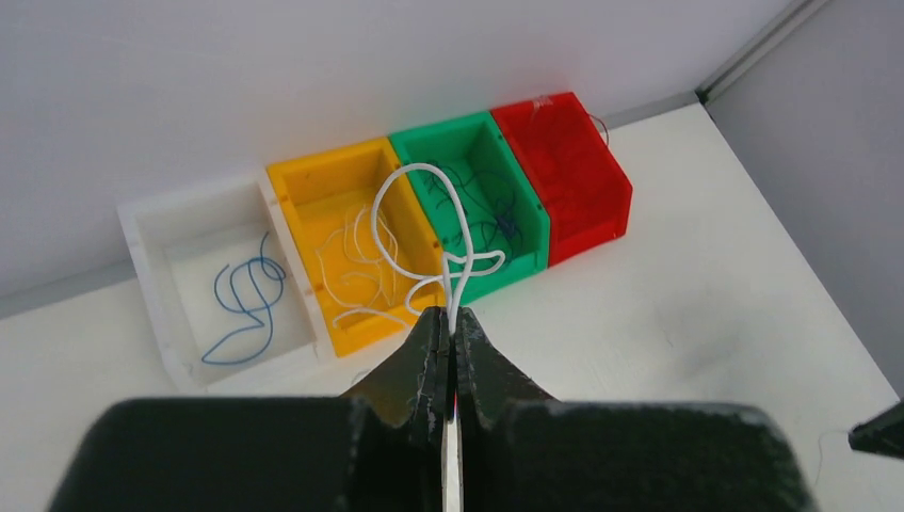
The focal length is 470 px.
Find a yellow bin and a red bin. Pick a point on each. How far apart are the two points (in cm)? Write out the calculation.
Yellow bin: at (292, 181), depth ~ 43.5 cm
Red bin: at (565, 172), depth ~ 58.8 cm
Difference in the image plane ~ 29.4 cm
Depth difference = 58.8 - 43.5 = 15.3 cm
Distance = sqrt(difference in the image plane**2 + depth difference**2) = sqrt(29.4**2 + 15.3**2) = 33.1 cm
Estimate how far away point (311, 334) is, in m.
0.408
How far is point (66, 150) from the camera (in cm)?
30.0
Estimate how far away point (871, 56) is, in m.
0.562
